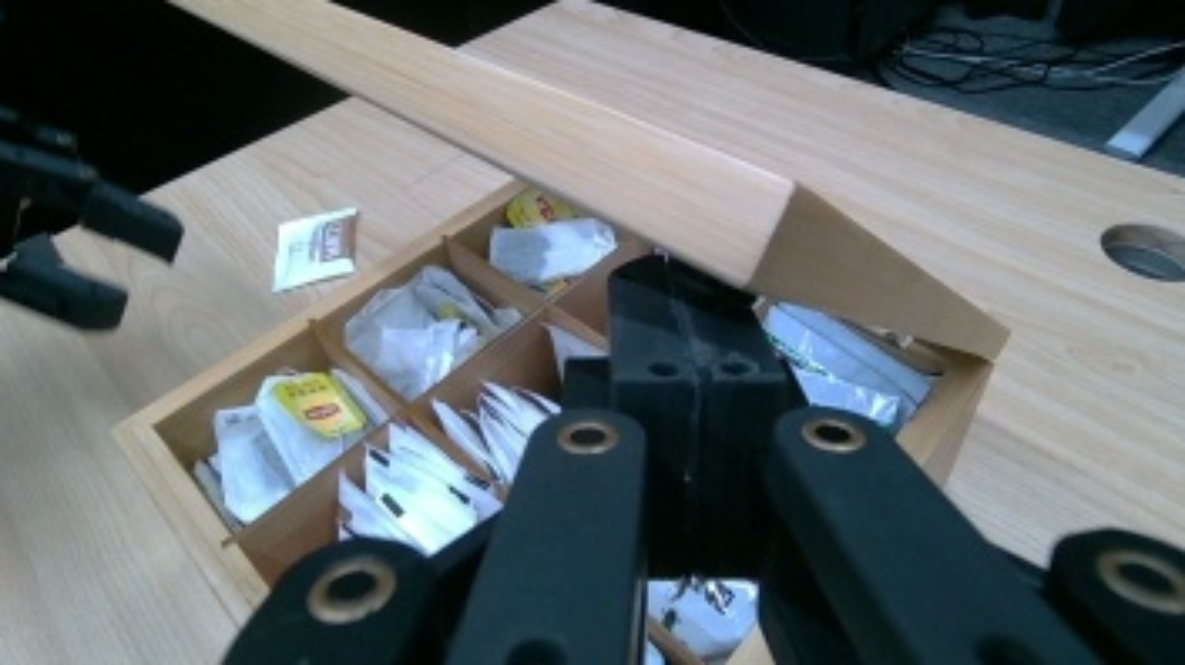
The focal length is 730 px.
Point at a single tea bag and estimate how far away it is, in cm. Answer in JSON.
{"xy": [317, 250], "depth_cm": 45.5}
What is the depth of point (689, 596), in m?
0.211
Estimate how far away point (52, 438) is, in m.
0.360
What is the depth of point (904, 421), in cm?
24.0
